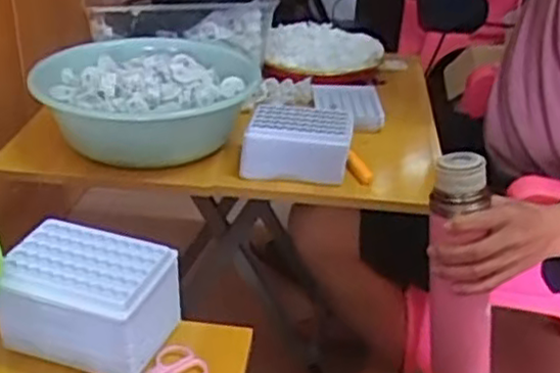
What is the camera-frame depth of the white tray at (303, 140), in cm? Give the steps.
Opposite edges: (242, 144), (351, 144)
Physical span parallel to the image plane ≈ 13.8 cm
Span in pixels = 351 − 242 = 109 px
Focal length ≈ 720 px
Distance from the camera = focal length × physical span ÷ span in pixels = 720 × 13.8 ÷ 109 = 91.2 cm
